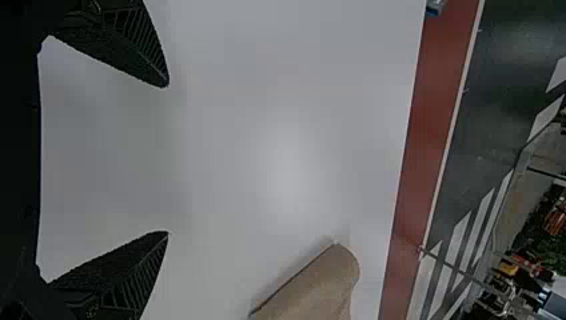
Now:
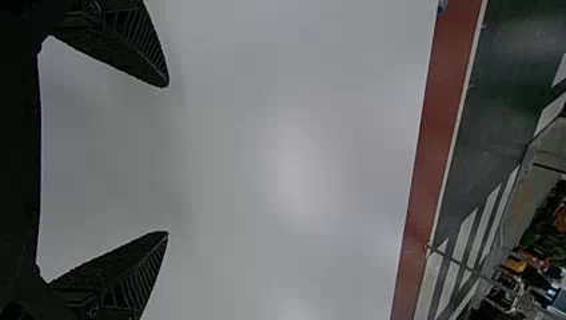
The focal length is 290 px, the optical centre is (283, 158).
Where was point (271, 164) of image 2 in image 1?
[245, 167]
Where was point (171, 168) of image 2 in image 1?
[130, 170]
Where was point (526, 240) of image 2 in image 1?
[519, 244]
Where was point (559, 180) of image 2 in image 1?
[552, 185]
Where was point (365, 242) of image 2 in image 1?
[349, 247]
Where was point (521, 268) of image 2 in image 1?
[513, 272]
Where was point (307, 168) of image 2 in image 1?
[285, 172]
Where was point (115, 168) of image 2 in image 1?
[64, 170]
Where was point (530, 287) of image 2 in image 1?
[522, 290]
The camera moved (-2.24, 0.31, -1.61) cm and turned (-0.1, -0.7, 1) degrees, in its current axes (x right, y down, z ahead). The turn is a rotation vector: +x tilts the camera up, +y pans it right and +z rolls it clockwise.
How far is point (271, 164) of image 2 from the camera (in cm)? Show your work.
In image 1: (245, 167)
Lens distortion: small
Corrected for the turn = (245, 167) rotated by (0.1, 0.7, -1) degrees = (249, 167)
Disparity in x = 249 − 271 = -22 px
Pixels from centre = 249 − 283 = -34 px
Depth = (focal length × move right − pixels from centre × move ahead) ÷ disparity = (290 × (-2.24) − (-34) × (-1.61)) ÷ (-22) = (-649.6 − 54.74) ÷ (-22) = -704.34 ÷ (-22) = 32.0 cm
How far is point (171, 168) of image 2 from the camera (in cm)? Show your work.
In image 1: (130, 170)
Lens distortion: small
Corrected for the turn = (130, 170) rotated by (0.1, 0.7, -1) degrees = (135, 172)
Disparity in x = 135 − 171 = -36 px
Pixels from centre = 135 − 283 = -148 px
Depth = (focal length × move right − pixels from centre × move ahead) ÷ disparity = (290 × (-2.24) − (-148) × (-1.61)) ÷ (-36) = (-649.6 − 238.28) ÷ (-36) = -887.88 ÷ (-36) = 24.7 cm
